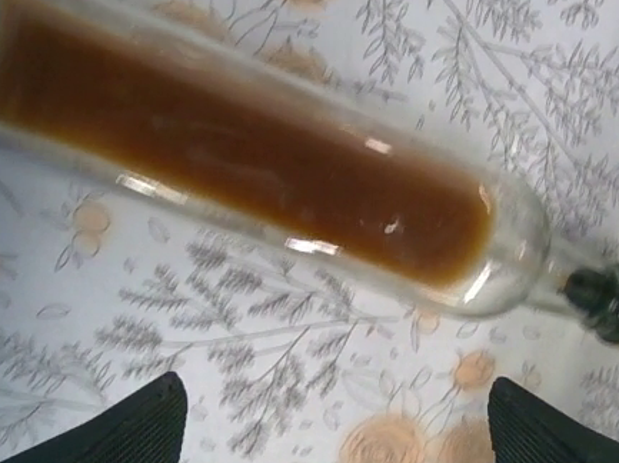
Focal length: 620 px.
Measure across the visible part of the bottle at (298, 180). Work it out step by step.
True span ≈ 6.3 cm
Opposite edges: (275, 247), (331, 92)
Span in the image = √((331 − 275)² + (247 − 92)²) = 165 px
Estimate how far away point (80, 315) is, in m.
0.236
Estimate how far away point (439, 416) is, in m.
0.278
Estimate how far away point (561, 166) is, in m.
0.259
